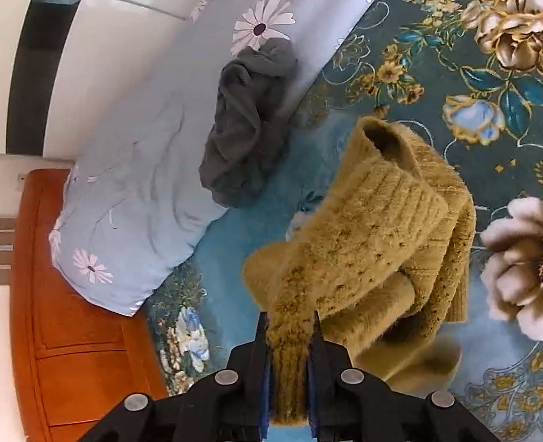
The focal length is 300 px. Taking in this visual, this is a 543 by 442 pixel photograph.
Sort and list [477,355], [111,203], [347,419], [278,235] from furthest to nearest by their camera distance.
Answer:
[111,203]
[278,235]
[477,355]
[347,419]

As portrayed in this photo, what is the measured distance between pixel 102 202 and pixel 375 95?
2.621 feet

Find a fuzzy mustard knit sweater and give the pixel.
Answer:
(379, 249)

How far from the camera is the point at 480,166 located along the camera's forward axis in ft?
0.97

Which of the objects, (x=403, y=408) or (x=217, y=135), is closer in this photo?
(x=403, y=408)

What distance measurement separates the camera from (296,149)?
1.771 feet

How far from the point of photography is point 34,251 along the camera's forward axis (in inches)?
38.29

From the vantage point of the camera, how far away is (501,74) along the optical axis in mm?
263

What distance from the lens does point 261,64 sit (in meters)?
0.44

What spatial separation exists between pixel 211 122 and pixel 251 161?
201 mm

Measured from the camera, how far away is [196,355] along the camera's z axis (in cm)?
77.9

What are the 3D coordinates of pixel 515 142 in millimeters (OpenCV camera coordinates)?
(293, -101, 258)

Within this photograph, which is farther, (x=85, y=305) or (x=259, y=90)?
(x=85, y=305)

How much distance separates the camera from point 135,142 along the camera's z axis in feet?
2.66

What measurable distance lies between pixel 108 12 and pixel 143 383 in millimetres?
1522

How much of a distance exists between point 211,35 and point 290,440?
102.6 centimetres

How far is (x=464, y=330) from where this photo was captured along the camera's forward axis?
292 millimetres

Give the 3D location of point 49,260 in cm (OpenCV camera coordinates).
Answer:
(-93.8, 15.0, 98.0)
